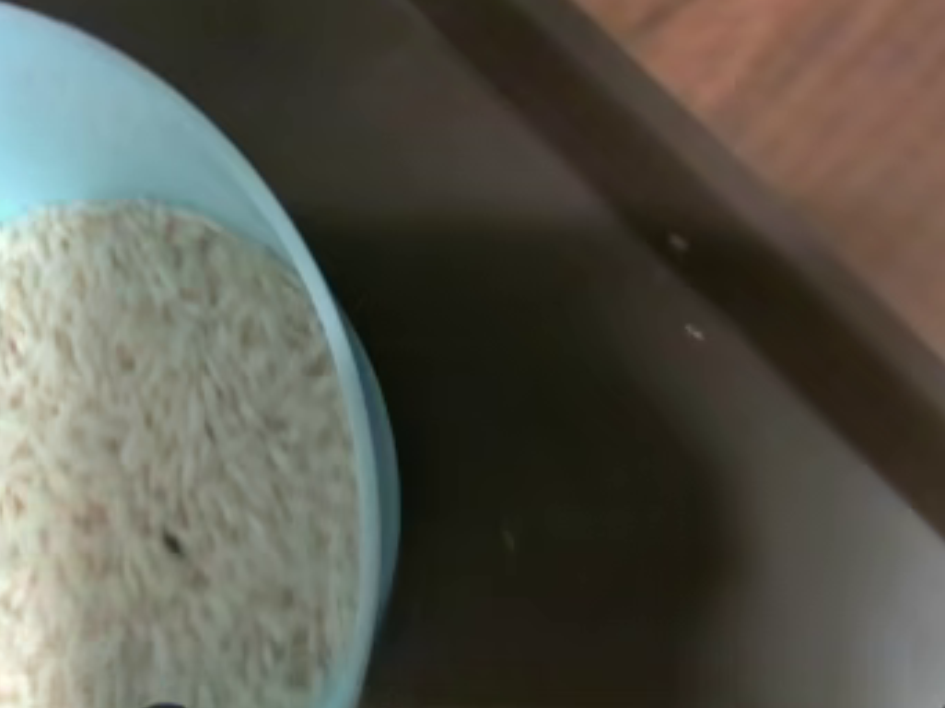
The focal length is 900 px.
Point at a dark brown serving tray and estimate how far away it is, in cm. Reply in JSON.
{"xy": [642, 363], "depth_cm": 13.5}
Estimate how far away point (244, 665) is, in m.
0.144
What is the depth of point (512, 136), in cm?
13.8
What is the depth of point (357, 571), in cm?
14.1
